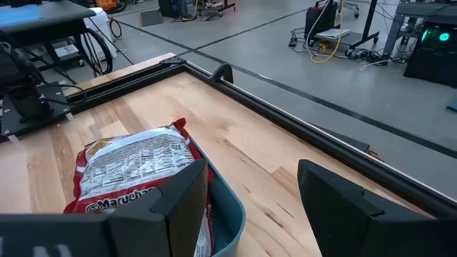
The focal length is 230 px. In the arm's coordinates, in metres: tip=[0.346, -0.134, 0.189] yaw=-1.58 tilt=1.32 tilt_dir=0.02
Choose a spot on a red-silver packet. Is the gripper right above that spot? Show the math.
Red-silver packet: pixel (132, 168)
Where the gripper would land: below the image
Gap right in the image ≈ -0.125 m
Gap up in the image ≈ 0.096 m
Image right, in the arm's axes = (cos(yaw), sin(yaw)) = (cos(-1.58), sin(-1.58)) = (-0.009, -1.000)
Image up, in the arm's axes = (-sin(yaw), cos(yaw)) = (1.000, -0.009)
Move = gap right × image right + gap up × image up = -0.125 × (-0.009, -1.000) + 0.096 × (1.000, -0.009) = (0.097, 0.124) m
Target = tip + move = (0.346, -0.134) + (0.097, 0.124) = (0.443, -0.010) m
Length of the move = √(0.097² + 0.124²) = 0.157 m
Lined up (within 0.02 m)? 0.157 ≥ 0.02, so no
